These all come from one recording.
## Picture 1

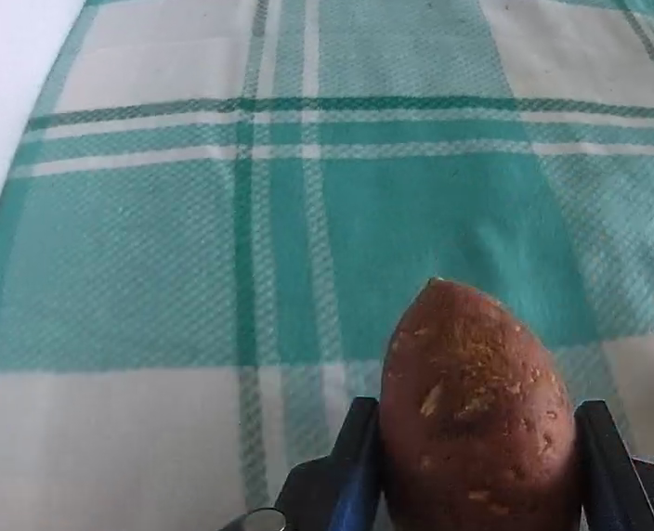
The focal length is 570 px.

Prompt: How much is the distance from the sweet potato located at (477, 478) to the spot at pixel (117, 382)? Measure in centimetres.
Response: around 9.8 centimeters

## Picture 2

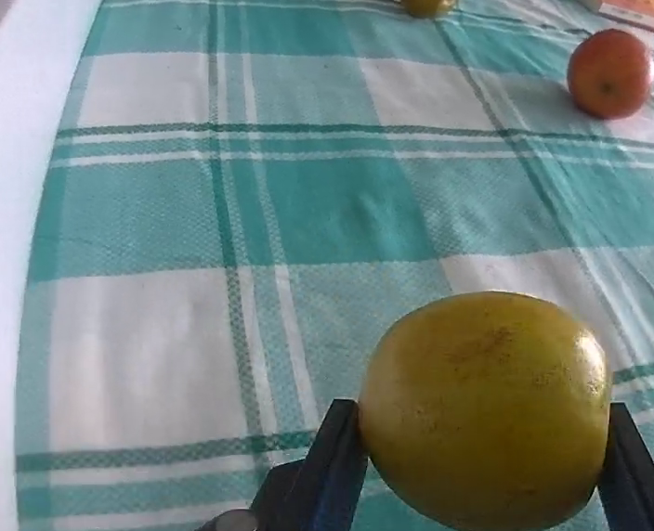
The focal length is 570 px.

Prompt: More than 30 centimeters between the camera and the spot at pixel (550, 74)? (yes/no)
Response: yes

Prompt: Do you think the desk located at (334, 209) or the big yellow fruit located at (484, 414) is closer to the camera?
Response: the big yellow fruit

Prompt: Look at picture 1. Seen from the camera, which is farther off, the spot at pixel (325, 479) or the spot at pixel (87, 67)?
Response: the spot at pixel (87, 67)

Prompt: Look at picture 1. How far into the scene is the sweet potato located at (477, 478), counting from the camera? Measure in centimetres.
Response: around 8.8 centimeters

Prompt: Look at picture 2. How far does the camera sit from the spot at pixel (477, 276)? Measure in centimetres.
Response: around 26.4 centimeters

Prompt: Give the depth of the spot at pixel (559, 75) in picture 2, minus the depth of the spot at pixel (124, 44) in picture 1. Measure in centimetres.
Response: 20.0 centimeters

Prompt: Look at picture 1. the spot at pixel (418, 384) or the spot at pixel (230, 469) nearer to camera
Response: the spot at pixel (418, 384)

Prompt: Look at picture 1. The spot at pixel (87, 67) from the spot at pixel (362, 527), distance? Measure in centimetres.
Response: around 20.1 centimeters

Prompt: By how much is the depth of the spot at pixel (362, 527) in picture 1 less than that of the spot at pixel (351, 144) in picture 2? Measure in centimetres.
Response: 22.2 centimeters

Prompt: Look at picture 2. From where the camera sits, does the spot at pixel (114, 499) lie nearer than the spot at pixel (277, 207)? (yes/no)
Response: yes

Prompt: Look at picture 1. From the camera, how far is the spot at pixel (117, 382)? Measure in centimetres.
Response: around 14.3 centimeters

